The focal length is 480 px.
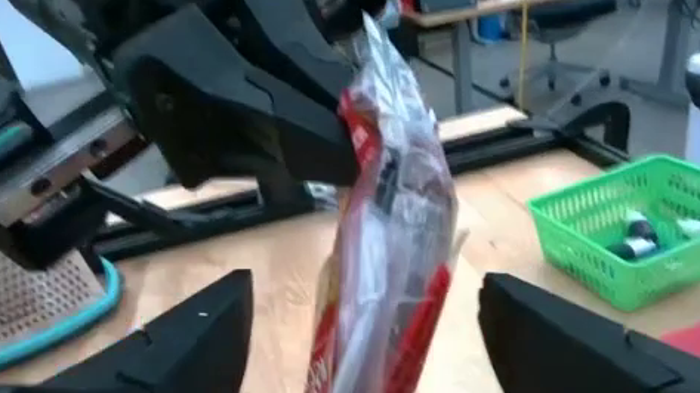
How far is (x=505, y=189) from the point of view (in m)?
0.564

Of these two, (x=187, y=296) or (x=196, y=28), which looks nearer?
(x=196, y=28)

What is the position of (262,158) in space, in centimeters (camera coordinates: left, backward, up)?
(2.7, -14.4, 1.1)

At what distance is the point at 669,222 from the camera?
45.8 centimetres

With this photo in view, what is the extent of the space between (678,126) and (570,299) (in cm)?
253.6

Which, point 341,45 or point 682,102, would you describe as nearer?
point 341,45

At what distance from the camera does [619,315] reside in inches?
14.77

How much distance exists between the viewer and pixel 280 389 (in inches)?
14.08

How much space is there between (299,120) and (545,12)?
3005 mm

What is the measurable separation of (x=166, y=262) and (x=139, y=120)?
1.470ft

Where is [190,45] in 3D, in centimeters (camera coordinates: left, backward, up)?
(4.4, -13.1, 4.2)

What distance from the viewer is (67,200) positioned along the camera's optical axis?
6.03 inches

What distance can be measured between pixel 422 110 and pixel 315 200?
484mm

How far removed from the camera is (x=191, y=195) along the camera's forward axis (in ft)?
2.148

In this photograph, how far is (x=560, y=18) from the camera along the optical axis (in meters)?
2.771

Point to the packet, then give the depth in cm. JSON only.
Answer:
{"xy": [382, 271], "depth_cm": 8.7}

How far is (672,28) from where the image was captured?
2618mm

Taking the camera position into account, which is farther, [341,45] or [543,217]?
[543,217]
